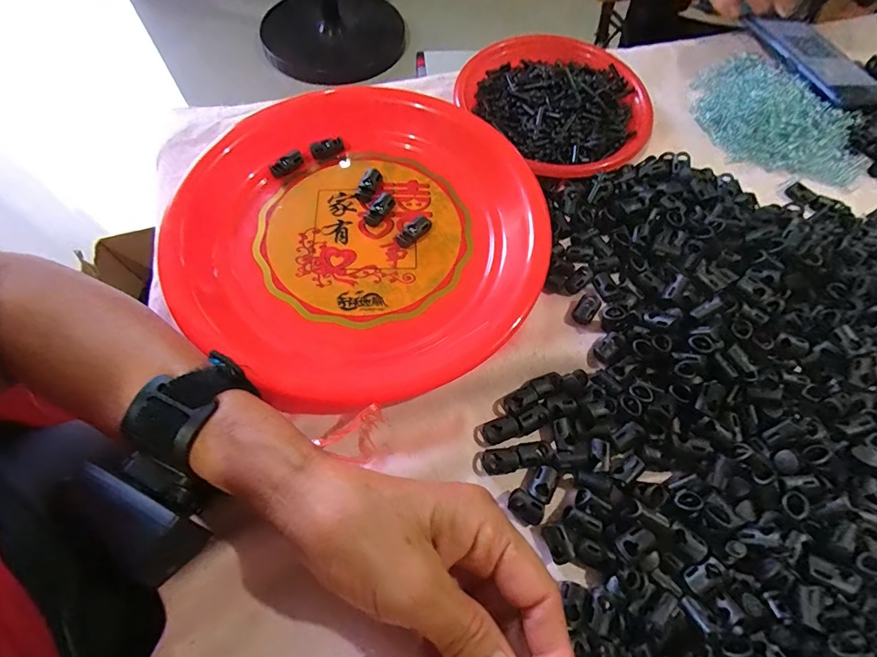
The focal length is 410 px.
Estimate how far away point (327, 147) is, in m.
0.330
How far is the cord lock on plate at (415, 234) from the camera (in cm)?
30.4
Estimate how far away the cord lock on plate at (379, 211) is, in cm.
31.0
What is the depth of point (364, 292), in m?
0.282
